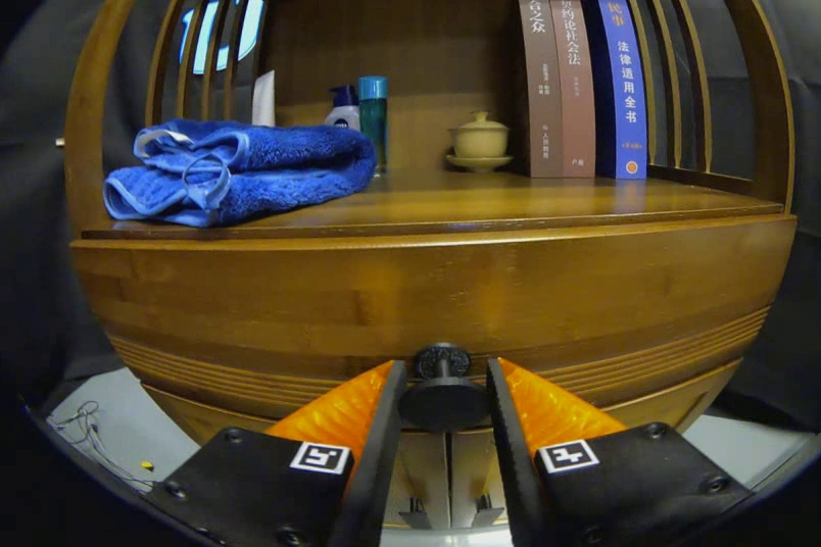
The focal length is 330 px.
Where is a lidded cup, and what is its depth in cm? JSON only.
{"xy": [480, 139], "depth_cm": 38.9}
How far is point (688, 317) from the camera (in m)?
0.155
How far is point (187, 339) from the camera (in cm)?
13.6
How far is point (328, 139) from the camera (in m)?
0.232
